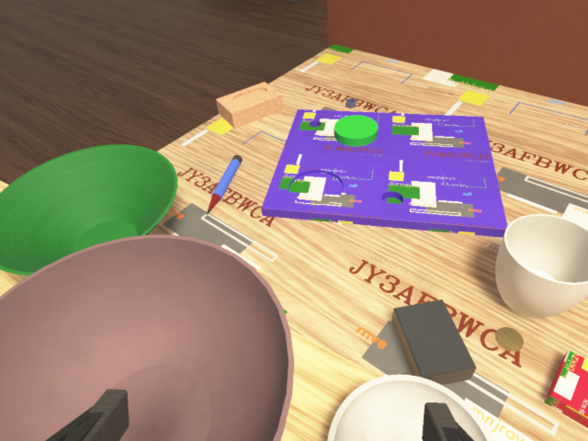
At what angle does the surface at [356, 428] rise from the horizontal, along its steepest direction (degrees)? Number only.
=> 46
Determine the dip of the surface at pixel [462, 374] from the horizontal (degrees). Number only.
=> 89
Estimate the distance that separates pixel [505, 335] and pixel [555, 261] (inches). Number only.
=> 2.9
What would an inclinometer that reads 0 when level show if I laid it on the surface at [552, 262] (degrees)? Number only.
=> 74
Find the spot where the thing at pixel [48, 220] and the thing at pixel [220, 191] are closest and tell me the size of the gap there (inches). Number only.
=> 1.8
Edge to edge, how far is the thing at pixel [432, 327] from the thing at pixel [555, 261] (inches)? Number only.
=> 1.7
